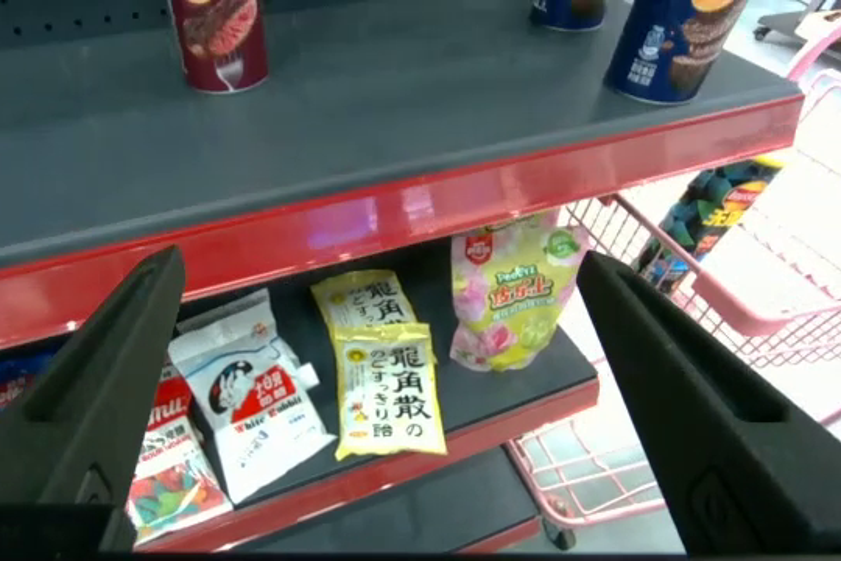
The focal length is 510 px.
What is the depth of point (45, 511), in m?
0.063
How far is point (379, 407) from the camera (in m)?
0.630
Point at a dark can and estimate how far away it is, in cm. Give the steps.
Position in the image: (217, 24)
Endpoints: (180, 48), (264, 40)
Apparent size = sqrt((264 - 180)^2 + (48 - 40)^2) = 84 px
True size ≈ 6.1 cm
Distance = focal length * true size / apparent size = 510 * 6.1 / 84 = 37.0 cm
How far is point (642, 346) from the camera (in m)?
0.103
